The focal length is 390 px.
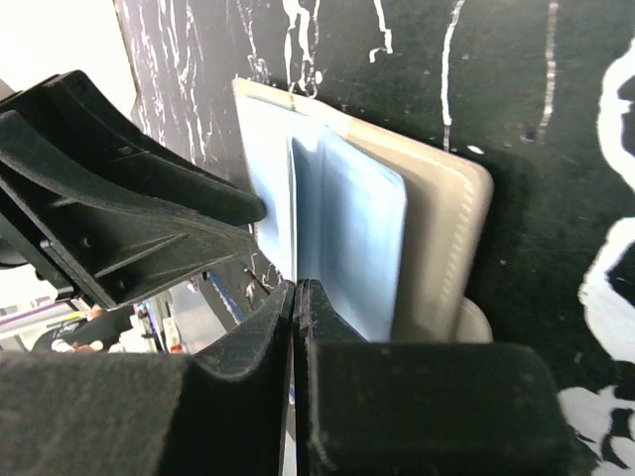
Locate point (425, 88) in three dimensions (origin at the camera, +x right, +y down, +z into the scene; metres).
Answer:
(0.031, -0.044, 0.113)

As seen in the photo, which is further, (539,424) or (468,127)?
(468,127)

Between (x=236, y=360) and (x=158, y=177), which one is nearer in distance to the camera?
(x=236, y=360)

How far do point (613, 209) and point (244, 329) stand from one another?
8.4cm

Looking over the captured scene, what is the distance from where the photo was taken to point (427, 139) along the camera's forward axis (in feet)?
0.382

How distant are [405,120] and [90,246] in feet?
0.513

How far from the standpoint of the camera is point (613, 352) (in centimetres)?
8.6

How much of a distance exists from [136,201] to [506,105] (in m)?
0.152

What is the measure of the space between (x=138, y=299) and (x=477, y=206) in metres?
0.176

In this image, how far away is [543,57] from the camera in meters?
0.083

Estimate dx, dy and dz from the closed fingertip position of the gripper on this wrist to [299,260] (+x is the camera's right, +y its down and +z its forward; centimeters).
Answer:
(-0.1, -0.8, 3.5)

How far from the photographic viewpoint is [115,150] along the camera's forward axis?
19.9 centimetres

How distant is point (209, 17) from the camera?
9.43 inches

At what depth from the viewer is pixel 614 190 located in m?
0.078

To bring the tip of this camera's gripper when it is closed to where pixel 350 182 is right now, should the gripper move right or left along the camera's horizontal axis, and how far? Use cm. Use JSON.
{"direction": "right", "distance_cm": 2.0}

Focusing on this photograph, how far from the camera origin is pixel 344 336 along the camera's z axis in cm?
8.7

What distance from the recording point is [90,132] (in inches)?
7.66

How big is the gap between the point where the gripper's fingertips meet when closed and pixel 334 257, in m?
0.023

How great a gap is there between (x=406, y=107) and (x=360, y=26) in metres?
0.033

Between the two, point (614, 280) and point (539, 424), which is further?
point (614, 280)

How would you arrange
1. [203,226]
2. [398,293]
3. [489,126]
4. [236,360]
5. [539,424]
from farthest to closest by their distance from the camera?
[203,226], [398,293], [489,126], [236,360], [539,424]

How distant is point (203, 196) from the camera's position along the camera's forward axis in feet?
0.695

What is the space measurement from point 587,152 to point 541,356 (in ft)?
0.175

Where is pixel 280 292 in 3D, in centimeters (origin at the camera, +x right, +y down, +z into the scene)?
(-1.2, 1.6, 12.5)

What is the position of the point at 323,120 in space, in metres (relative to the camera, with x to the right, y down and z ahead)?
(0.002, -0.047, 0.152)

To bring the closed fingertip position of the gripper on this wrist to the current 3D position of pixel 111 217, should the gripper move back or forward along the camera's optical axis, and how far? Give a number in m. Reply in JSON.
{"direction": "forward", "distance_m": 0.032}

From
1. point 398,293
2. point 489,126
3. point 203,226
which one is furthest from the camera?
point 203,226
